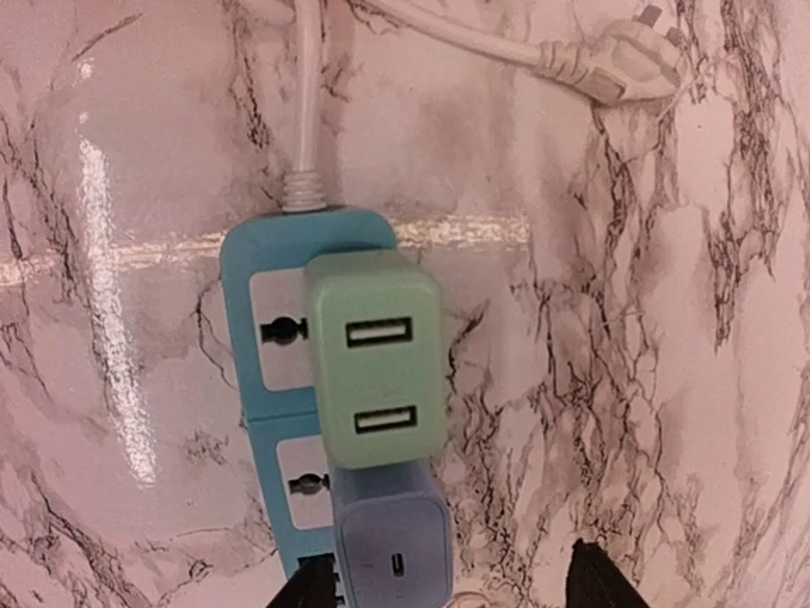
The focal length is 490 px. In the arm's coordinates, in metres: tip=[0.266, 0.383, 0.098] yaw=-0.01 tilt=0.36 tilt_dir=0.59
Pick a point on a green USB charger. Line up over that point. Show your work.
Green USB charger: at (375, 336)
Going straight down, the gripper lands at: (424, 540)
Gap right in the picture ≈ -0.009 m
Gap up in the picture ≈ 0.051 m
Picture right, in the arm's axes = (cos(yaw), sin(yaw)) = (cos(-0.01), sin(-0.01)) = (1.000, -0.010)
Picture up, in the arm's axes = (-sin(yaw), cos(yaw)) = (0.010, 1.000)
Move = gap right × picture right + gap up × picture up = -0.009 × (1.000, -0.010) + 0.051 × (0.010, 1.000) = (-0.008, 0.051) m
New position = tip + move = (0.266, 0.383) + (-0.008, 0.051) = (0.258, 0.434) m
Distance to move = √((-0.008)² + 0.051²) = 0.052 m
Lined up already (within 0.02 m)? 0.052 ≥ 0.02, so no
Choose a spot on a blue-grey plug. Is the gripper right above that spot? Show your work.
Blue-grey plug: at (390, 513)
Going straight down, the gripper lands at: (424, 540)
Gap right in the picture ≈ -0.007 m
Gap up in the picture ≈ 0.009 m
Picture right, in the arm's axes = (cos(yaw), sin(yaw)) = (cos(-0.01), sin(-0.01)) = (1.000, -0.010)
Picture up, in the arm's axes = (-sin(yaw), cos(yaw)) = (0.010, 1.000)
Move = gap right × picture right + gap up × picture up = -0.007 × (1.000, -0.010) + 0.009 × (0.010, 1.000) = (-0.007, 0.009) m
New position = tip + move = (0.266, 0.383) + (-0.007, 0.009) = (0.259, 0.392) m
Distance to move = √((-0.007)² + 0.009²) = 0.011 m
Lined up (within 0.02 m)? 0.011 < 0.02, so yes
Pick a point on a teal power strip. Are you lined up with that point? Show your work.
Teal power strip: at (278, 242)
Going straight down, the gripper lands at: (424, 540)
Gap right in the picture ≈ -0.026 m
Gap up in the picture ≈ 0.067 m
Picture right, in the arm's axes = (cos(yaw), sin(yaw)) = (cos(-0.01), sin(-0.01)) = (1.000, -0.010)
Picture up, in the arm's axes = (-sin(yaw), cos(yaw)) = (0.010, 1.000)
Move = gap right × picture right + gap up × picture up = -0.026 × (1.000, -0.010) + 0.067 × (0.010, 1.000) = (-0.025, 0.067) m
New position = tip + move = (0.266, 0.383) + (-0.025, 0.067) = (0.241, 0.450) m
Distance to move = √((-0.025)² + 0.067²) = 0.072 m
Lined up (within 0.02 m)? 0.072 ≥ 0.02, so no
